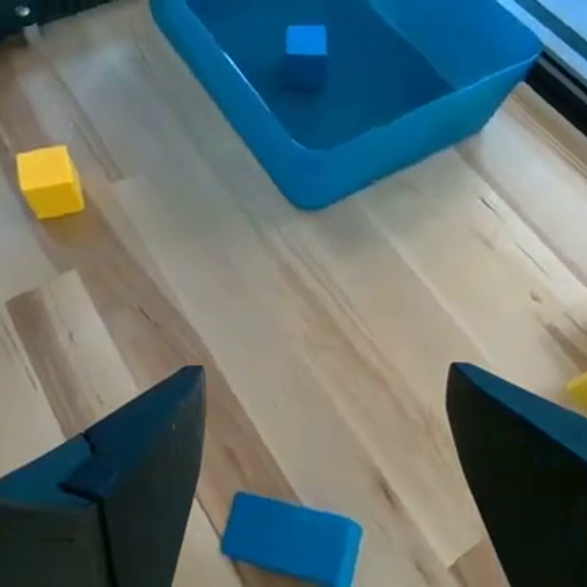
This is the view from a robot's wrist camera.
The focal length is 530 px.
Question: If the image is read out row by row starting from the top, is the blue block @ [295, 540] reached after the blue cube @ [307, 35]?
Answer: yes

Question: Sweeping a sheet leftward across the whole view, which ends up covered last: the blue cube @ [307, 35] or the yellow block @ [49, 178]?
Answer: the yellow block

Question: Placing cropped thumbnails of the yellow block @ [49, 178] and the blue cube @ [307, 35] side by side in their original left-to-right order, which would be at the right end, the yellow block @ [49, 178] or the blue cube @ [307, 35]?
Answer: the blue cube

